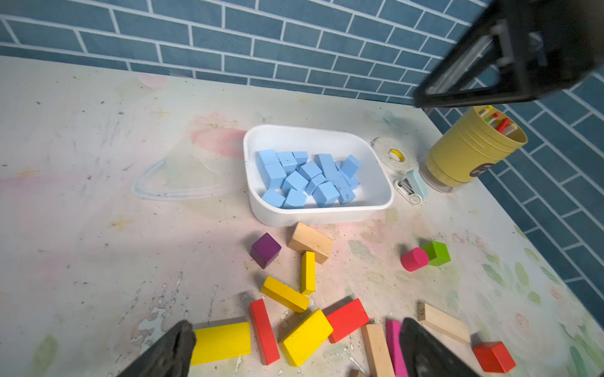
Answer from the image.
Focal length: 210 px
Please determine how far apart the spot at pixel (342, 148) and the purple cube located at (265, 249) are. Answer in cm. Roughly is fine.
Somewhere around 25 centimeters.
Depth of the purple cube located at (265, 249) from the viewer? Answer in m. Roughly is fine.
0.28 meters.
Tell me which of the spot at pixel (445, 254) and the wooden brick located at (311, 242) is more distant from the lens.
Farther: the spot at pixel (445, 254)
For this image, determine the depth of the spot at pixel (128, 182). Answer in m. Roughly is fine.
The camera is 0.30 meters from the spot at pixel (128, 182).
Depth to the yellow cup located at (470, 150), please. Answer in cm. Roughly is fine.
Estimated at 42 centimeters.
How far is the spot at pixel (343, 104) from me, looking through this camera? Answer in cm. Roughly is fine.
Close to 59 centimeters.
